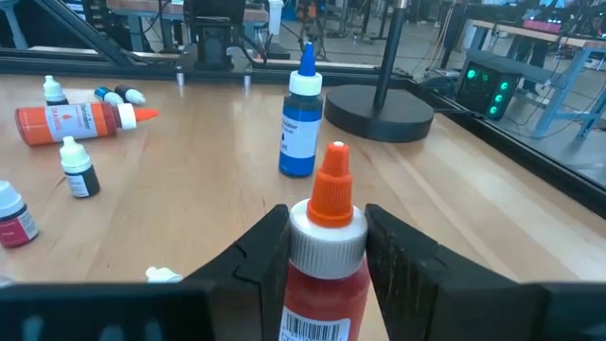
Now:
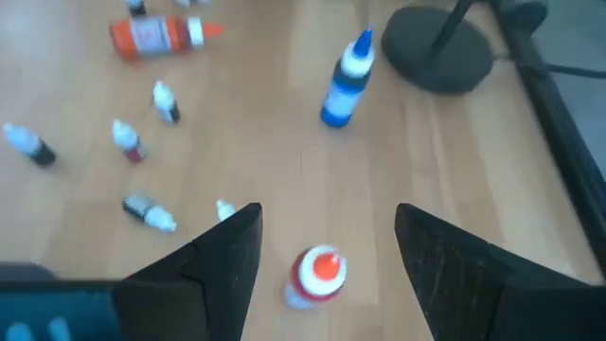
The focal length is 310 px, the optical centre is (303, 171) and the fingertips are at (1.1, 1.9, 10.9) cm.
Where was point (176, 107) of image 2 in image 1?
[93, 171]
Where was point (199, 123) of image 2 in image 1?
[127, 192]
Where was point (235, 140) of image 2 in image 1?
[175, 203]
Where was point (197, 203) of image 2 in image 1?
[114, 277]
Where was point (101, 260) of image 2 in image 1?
out of view
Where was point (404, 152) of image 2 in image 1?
[386, 188]
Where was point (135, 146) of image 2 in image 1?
[16, 212]
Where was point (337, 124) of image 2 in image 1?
[301, 174]
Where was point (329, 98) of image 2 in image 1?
[284, 138]
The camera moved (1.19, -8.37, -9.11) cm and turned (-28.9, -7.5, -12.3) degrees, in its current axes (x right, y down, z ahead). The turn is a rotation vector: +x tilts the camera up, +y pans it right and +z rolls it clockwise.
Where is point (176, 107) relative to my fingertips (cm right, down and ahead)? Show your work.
In image 1: (93, 171)
Lens distortion: small
Without the rotation = (93, 171) rotated by (28.9, 7.5, 12.3) degrees = (141, -40)
Parallax in y = -40 - 107 = -147 px
Pixels from centre = -40 - 171 = -211 px
Depth = (focal length × move down - pixels from centre × move ahead) / parallax = (310 × (-8.37) - (-211) × (-9.11)) / (-147) = (-2594.7 - 1922.21) / (-147) = -4516.91 / (-147) = 30.7 cm
Right of the camera = (x - centre x) × depth / focal length = (176 - 303) × 30.7 / 310 = -12.6 cm
Down from the camera = (y - centre y) × depth / focal length = (107 - 171) × 30.7 / 310 = -6.3 cm
Offset = (right, down, depth) - fingertips = (-12.6, -6.3, 30.7) - (1.1, 1.9, 10.9) = (-13.7, -8.2, 19.8) cm
Between the fingers? no
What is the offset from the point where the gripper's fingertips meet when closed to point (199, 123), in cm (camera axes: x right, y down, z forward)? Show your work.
In image 1: (127, 192)
Lens distortion: small
Without the rotation = (127, 192) rotated by (28.9, 7.5, 12.3) degrees = (176, -7)
Parallax in y = -7 - 123 = -130 px
Pixels from centre = -7 - 171 = -178 px
Depth = (focal length × move down - pixels from centre × move ahead) / parallax = (310 × (-8.37) - (-178) × (-9.11)) / (-130) = (-2594.7 - 1621.58) / (-130) = -4216.28 / (-130) = 32.4 cm
Right of the camera = (x - centre x) × depth / focal length = (199 - 303) × 32.4 / 310 = -10.9 cm
Down from the camera = (y - centre y) × depth / focal length = (123 - 171) × 32.4 / 310 = -5.0 cm
Offset = (right, down, depth) - fingertips = (-10.9, -5.0, 32.4) - (1.1, 1.9, 10.9) = (-12.0, -6.9, 21.5) cm
Between the fingers? no
